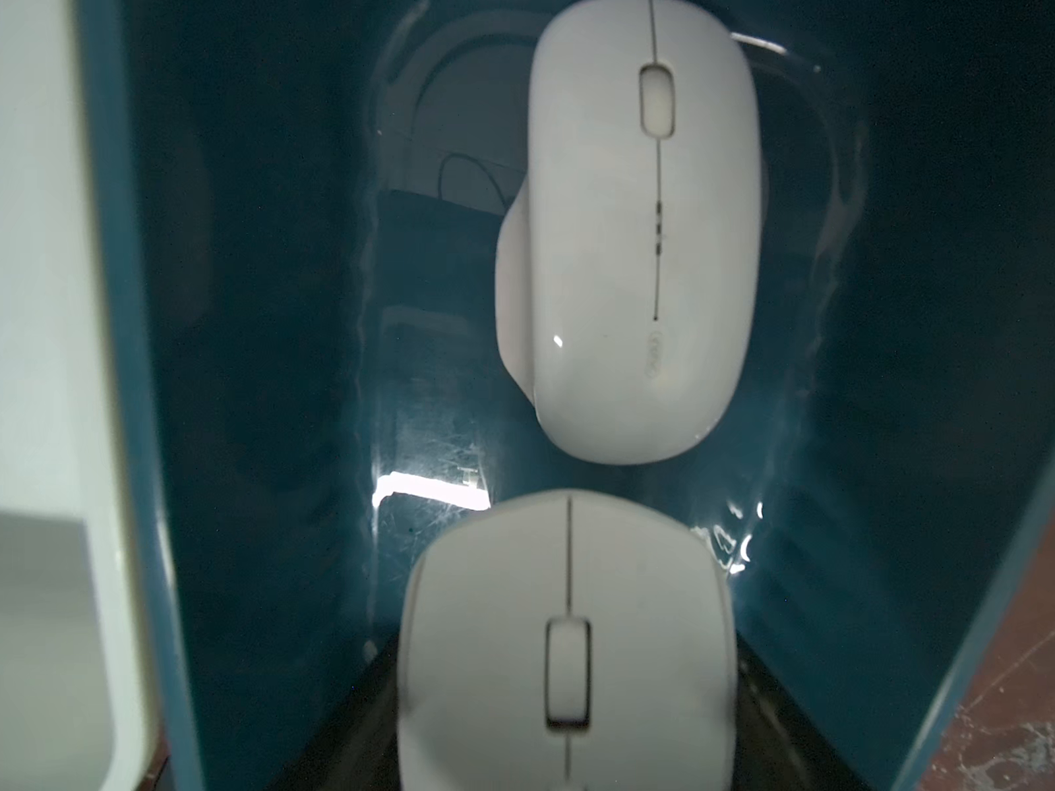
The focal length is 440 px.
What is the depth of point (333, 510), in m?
0.13
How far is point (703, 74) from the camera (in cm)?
10.4
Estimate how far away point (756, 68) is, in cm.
11.4
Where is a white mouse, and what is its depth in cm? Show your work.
Location: (566, 649)
Edges: (399, 640), (734, 640)
Size in pixels = 734 - 399 = 335 px
Real size ≈ 5.5 cm
Distance from the camera = focal length × real size / size in pixels = 440 × 5.5 / 335 = 7.2 cm
